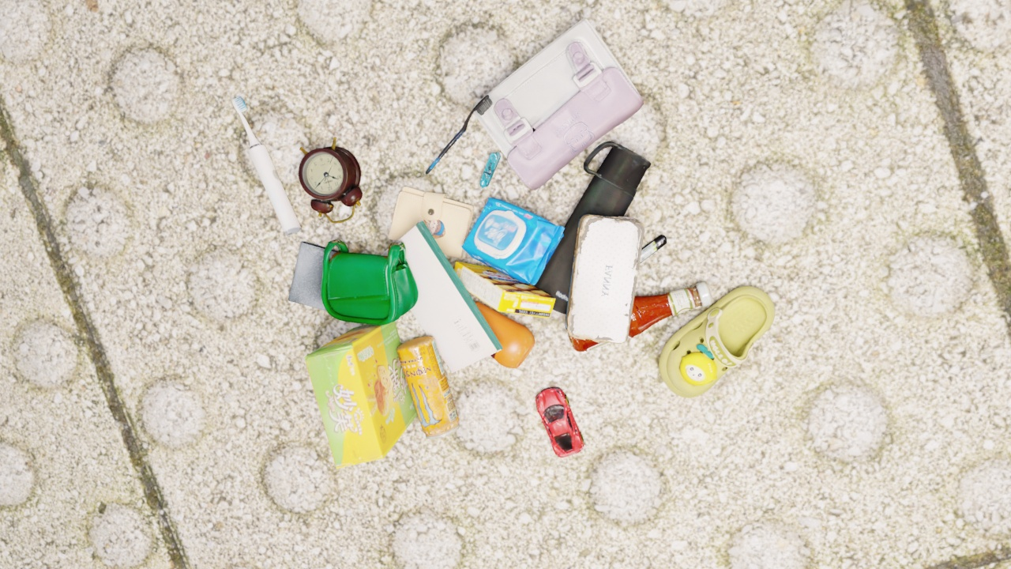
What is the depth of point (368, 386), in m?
0.99
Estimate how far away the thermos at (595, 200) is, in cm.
101.9
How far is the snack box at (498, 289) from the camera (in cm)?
100.3
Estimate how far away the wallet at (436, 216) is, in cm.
107.6
